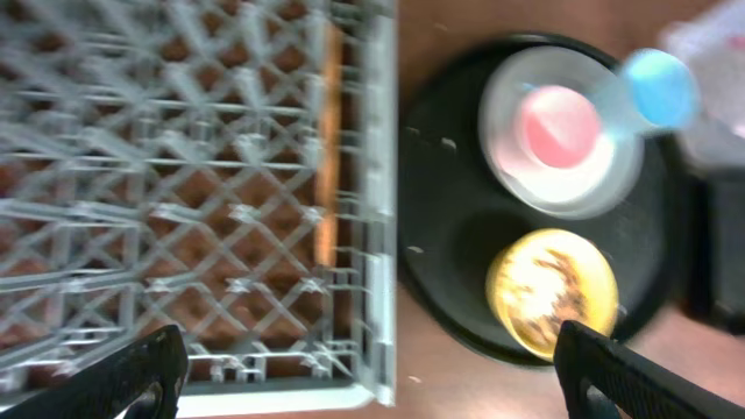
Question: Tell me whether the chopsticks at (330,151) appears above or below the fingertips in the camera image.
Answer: above

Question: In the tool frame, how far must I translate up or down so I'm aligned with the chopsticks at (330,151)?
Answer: 3.6 centimetres down

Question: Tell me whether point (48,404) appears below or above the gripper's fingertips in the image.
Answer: below

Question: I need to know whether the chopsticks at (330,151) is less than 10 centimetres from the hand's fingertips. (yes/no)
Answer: no

